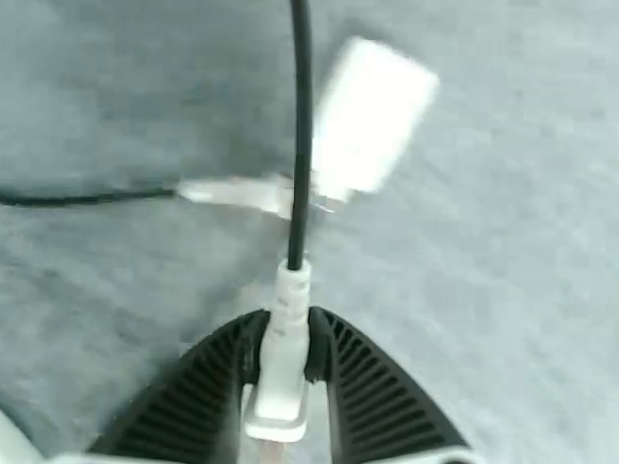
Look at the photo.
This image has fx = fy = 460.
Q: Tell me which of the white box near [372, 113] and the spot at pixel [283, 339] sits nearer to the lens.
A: spot at pixel [283, 339]
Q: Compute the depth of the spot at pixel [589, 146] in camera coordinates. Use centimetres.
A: 19.6
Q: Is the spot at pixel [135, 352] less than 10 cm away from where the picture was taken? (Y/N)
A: N.
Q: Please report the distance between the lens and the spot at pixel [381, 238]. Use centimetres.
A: 19.4
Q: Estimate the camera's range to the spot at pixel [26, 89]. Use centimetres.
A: 17.8
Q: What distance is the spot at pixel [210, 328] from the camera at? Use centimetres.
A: 19.3
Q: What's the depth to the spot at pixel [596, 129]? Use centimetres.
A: 19.5
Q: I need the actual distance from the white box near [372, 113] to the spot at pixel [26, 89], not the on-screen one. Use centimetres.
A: 13.1
